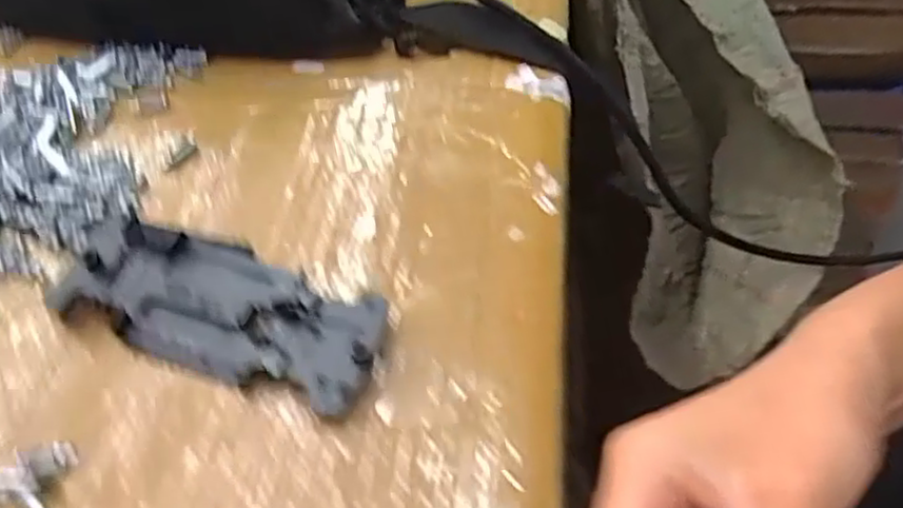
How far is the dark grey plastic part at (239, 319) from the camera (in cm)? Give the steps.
Edge pixels: (73, 257), (373, 371)
True size ≈ 11.7 cm
Size in pixels = √((373 − 73)² + (371 − 257)²) = 321 px
Focal length ≈ 740 px
Distance from the camera = focal length × true size / size in pixels = 740 × 11.7 / 321 = 27.0 cm
